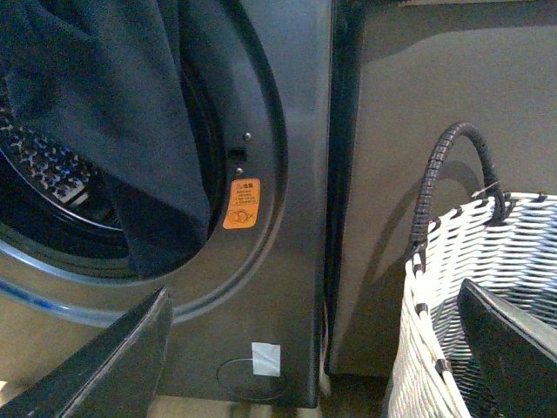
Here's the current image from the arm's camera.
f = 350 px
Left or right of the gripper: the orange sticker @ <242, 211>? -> left
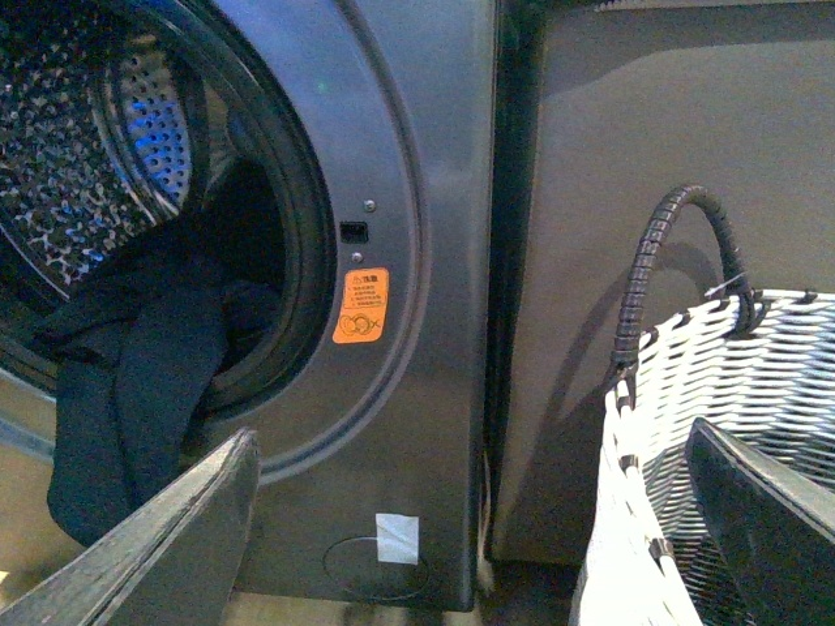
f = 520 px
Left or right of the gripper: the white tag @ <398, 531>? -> left
